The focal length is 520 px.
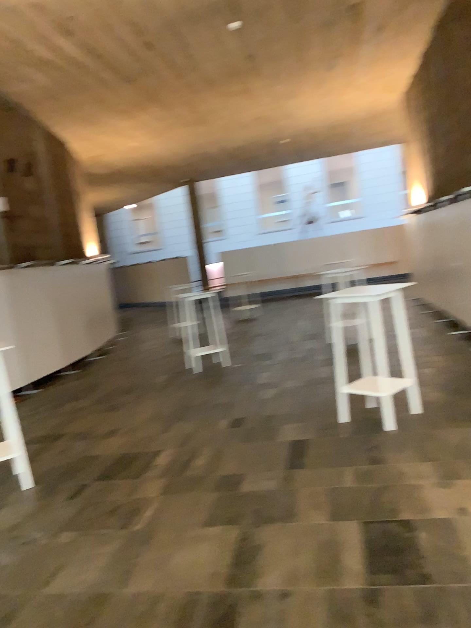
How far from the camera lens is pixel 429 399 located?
494 centimetres

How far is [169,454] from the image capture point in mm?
4473

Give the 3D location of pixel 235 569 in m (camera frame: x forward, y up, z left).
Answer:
(2.70, -1.37, -0.01)

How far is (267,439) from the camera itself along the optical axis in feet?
14.8

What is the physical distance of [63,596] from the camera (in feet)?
8.85

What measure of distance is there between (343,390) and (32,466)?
9.56ft

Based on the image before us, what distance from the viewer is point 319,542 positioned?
9.30 ft

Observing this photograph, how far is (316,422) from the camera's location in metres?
4.78

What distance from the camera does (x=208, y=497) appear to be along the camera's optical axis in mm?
3557

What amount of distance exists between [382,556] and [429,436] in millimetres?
1672

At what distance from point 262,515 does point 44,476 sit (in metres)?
2.13

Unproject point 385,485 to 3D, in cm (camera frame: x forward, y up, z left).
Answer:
(337, -116, -98)

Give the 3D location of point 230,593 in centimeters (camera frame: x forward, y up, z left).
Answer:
(252, -139, 2)

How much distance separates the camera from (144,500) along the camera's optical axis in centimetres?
366

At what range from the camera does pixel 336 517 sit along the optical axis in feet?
10.1
